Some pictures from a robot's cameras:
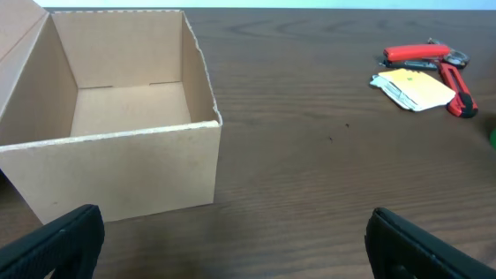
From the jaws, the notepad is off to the right as seen in the photo.
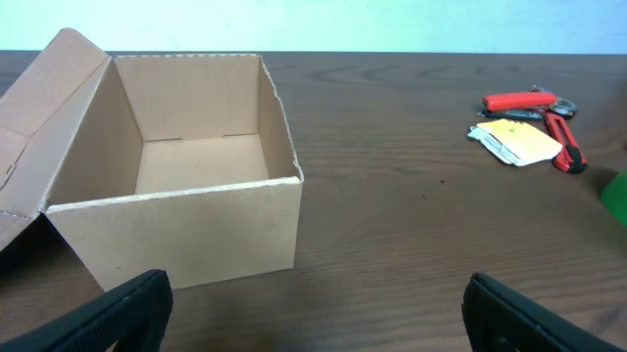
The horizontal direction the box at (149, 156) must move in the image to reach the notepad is right.
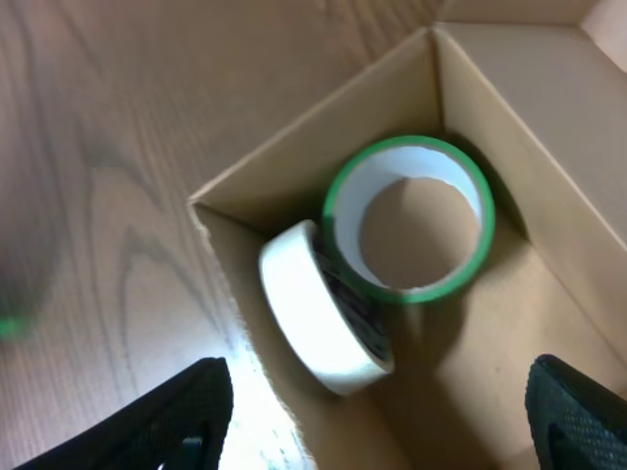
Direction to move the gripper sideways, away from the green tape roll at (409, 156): left.
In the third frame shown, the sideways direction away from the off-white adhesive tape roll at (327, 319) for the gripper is right.
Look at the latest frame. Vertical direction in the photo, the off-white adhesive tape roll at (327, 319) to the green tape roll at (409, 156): up.
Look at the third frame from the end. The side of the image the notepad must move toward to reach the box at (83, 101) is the left.
